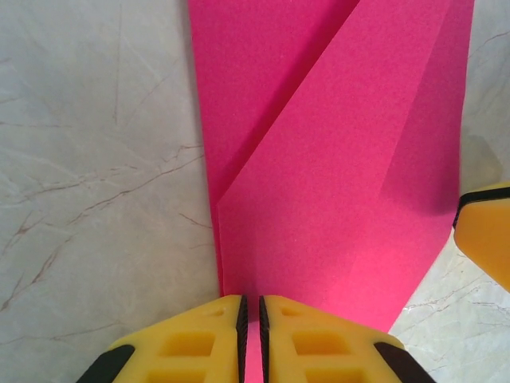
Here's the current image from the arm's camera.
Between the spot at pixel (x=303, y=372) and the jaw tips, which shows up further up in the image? The jaw tips are further up in the image.
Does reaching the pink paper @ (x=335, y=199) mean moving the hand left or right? I'm going with right.
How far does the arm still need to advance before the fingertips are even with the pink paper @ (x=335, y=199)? 0.6 inches from the fingertips.
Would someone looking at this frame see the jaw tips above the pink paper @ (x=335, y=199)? No.
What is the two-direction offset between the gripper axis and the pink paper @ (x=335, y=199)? Move 1.0 inches right and 1.1 inches up.
